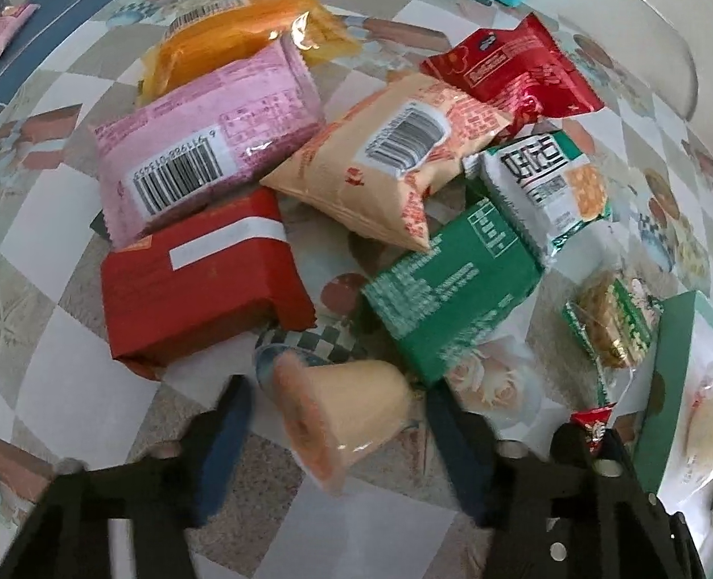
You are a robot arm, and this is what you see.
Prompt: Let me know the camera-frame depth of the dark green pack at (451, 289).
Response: Looks like 0.116 metres.

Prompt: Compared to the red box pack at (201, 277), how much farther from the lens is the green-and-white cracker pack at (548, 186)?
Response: By about 0.030 metres.

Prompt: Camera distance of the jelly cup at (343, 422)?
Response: The jelly cup at (343, 422) sits about 0.089 metres away.

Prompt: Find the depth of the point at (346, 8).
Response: 0.185 metres from the camera.

